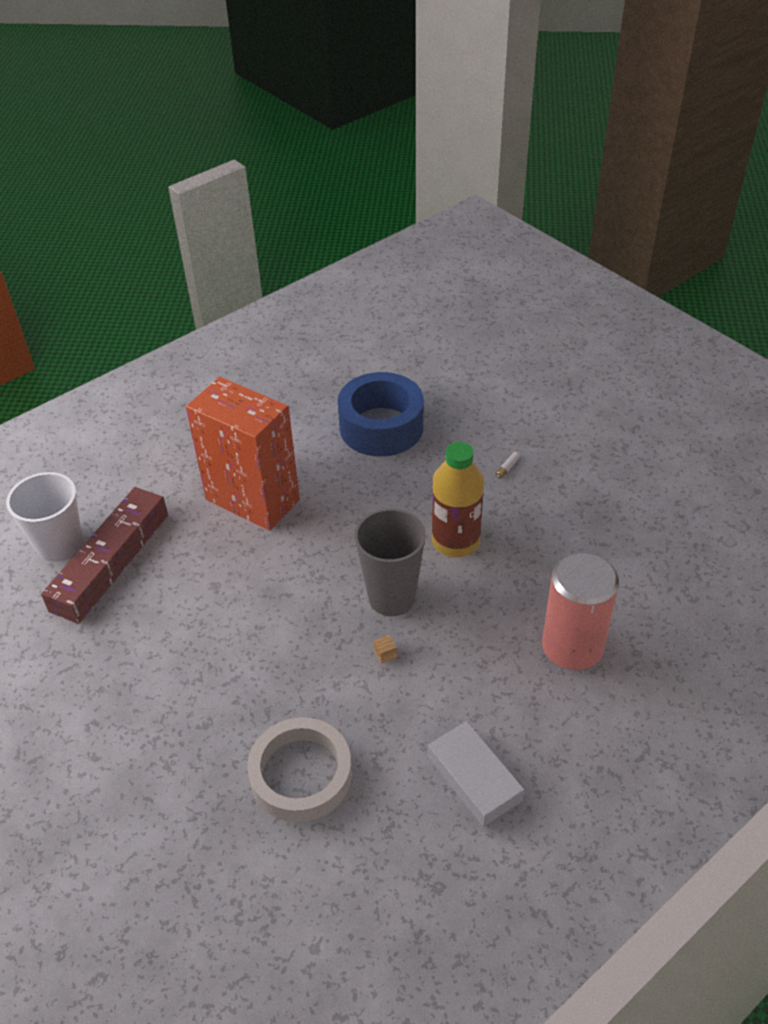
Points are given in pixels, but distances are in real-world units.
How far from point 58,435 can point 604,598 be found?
760 millimetres

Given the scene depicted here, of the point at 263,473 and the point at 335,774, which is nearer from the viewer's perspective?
the point at 335,774

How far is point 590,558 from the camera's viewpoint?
41.16 inches

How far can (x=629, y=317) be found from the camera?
4.964 feet

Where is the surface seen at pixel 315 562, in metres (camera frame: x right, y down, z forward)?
(-0.080, 0.059, 1.210)

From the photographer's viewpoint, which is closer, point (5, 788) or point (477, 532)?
point (5, 788)

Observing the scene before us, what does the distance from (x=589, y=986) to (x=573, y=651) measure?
1.859 feet

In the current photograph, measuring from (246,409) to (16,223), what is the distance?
244.4 cm

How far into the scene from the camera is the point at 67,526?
46.57 inches

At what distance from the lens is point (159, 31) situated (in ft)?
13.81

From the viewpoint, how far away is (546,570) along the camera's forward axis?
3.916ft

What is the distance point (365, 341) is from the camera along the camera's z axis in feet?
4.89

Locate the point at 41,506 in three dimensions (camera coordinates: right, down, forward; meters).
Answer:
(-0.405, -0.007, 1.224)

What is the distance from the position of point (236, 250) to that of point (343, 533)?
1655 millimetres

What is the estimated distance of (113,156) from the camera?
3.52 meters

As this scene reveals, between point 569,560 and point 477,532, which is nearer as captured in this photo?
point 569,560

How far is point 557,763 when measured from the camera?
1.03 meters

